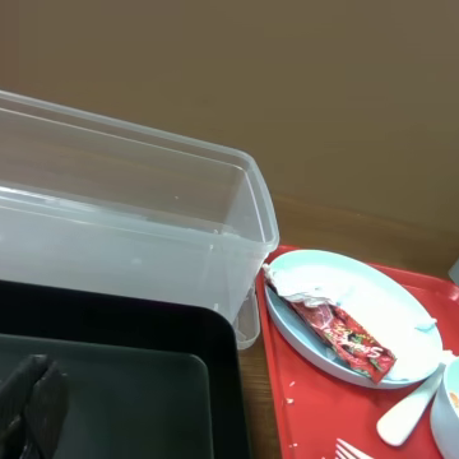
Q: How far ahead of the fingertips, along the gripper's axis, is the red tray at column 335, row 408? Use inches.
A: 6.1 in
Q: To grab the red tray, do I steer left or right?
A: right
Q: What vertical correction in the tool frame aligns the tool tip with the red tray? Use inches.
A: 7.5 in down
